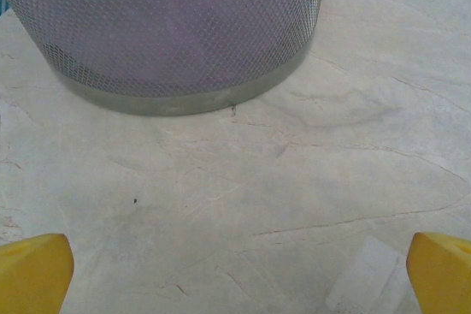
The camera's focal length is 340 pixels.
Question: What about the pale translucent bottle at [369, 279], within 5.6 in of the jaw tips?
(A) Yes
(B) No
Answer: (A) Yes

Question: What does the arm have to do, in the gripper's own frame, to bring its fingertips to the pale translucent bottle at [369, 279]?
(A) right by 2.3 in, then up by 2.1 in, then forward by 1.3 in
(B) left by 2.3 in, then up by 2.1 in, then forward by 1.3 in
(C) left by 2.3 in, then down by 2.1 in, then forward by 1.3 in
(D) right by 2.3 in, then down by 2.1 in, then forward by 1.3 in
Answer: (D) right by 2.3 in, then down by 2.1 in, then forward by 1.3 in

